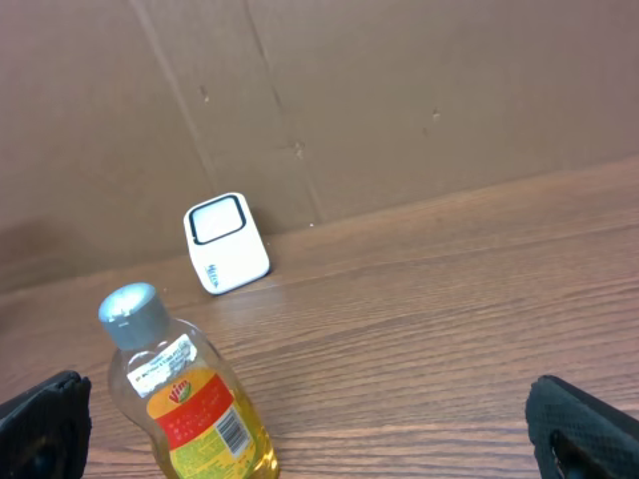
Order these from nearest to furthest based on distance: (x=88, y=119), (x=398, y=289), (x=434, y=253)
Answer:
(x=398, y=289), (x=434, y=253), (x=88, y=119)

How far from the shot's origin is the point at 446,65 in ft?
1.730

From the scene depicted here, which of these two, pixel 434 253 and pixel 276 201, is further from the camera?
pixel 276 201

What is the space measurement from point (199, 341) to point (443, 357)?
7.74 inches

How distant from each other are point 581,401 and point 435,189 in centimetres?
54.8

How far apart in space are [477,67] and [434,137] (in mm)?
98

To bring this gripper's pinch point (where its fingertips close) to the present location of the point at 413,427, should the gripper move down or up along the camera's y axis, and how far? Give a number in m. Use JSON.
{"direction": "down", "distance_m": 0.094}

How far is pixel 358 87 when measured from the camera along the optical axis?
557 mm

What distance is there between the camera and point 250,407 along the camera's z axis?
0.285 metres

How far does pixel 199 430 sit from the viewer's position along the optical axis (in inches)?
9.42

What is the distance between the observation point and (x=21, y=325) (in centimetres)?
67.3

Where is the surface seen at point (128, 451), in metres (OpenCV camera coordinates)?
(-0.160, 0.178, 0.359)

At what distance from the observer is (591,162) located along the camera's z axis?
550mm

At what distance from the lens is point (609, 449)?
0.069 m

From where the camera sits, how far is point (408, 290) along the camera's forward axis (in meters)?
0.434

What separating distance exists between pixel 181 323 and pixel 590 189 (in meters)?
0.478

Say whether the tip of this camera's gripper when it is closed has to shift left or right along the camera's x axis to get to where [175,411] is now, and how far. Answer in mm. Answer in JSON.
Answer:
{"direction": "left", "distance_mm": 77}

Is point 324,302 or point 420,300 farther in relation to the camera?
point 324,302

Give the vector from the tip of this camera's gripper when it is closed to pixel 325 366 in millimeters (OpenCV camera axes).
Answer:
(5, 76, 281)

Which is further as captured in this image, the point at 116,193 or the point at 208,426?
the point at 116,193

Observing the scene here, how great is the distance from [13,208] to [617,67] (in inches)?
36.89

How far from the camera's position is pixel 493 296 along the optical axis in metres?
0.388

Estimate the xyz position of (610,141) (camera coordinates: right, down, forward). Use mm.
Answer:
(365, -123, 534)

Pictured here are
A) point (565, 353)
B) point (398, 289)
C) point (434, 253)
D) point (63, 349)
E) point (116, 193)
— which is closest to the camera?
point (565, 353)

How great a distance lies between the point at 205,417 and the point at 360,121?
0.439 meters

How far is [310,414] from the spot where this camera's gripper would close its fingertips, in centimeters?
25.9

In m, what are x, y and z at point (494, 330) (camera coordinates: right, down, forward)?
(0.142, 0.074, 0.349)
